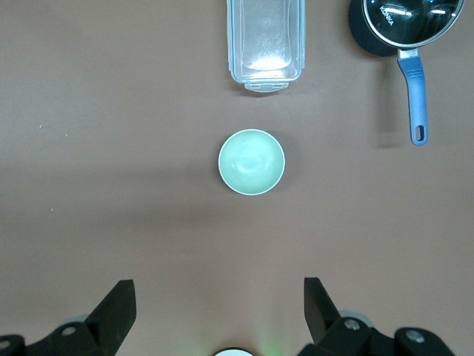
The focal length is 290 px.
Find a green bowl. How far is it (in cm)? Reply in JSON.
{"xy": [250, 156], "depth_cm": 62.3}
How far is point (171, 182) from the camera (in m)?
0.64
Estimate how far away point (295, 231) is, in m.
0.65
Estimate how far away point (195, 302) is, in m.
0.68
